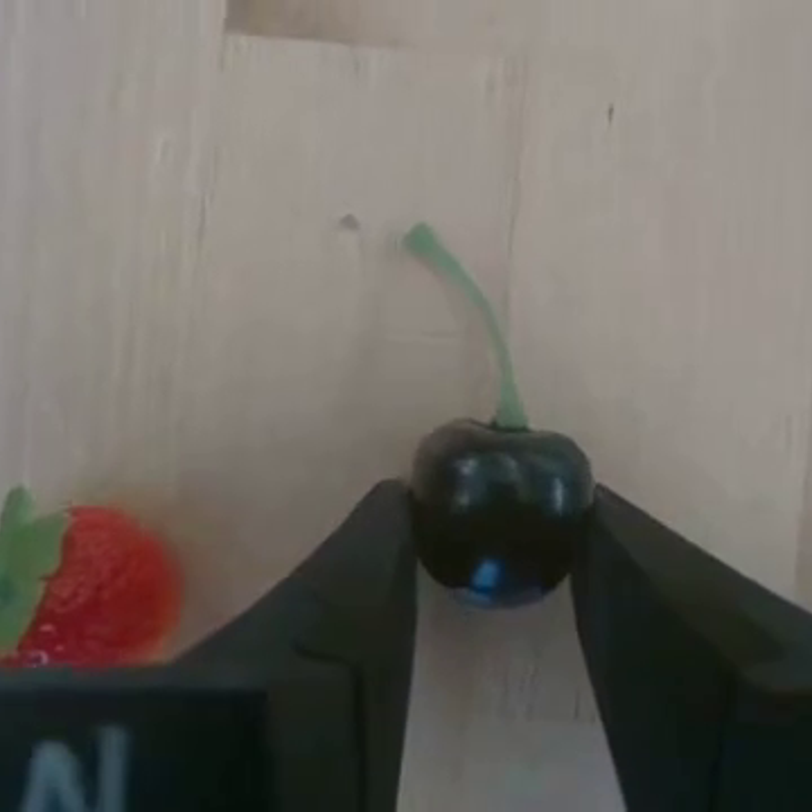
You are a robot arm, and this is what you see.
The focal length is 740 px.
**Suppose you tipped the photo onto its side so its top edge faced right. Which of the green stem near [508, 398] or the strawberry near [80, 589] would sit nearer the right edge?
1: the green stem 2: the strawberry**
1

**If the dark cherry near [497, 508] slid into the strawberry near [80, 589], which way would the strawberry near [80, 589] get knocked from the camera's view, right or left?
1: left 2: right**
1

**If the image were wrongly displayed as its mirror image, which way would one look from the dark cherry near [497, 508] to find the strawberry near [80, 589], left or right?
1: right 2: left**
1

